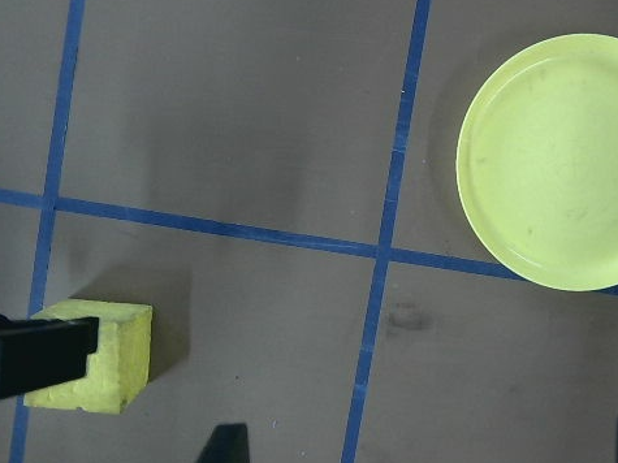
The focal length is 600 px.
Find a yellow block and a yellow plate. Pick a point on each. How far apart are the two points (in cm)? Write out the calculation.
Yellow block: at (115, 379), depth: about 38.5 cm
Yellow plate: at (580, 164), depth: about 45.0 cm
Offset across the image: about 35.0 cm
Depth offset = 45.0 - 38.5 = 6.5 cm
Distance = sqrt(offset across the image^2 + depth offset^2) = sqrt(35.0^2 + 6.5^2) = 35.6 cm
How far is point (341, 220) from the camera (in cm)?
44.6
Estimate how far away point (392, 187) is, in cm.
44.7
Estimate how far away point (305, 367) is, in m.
0.453
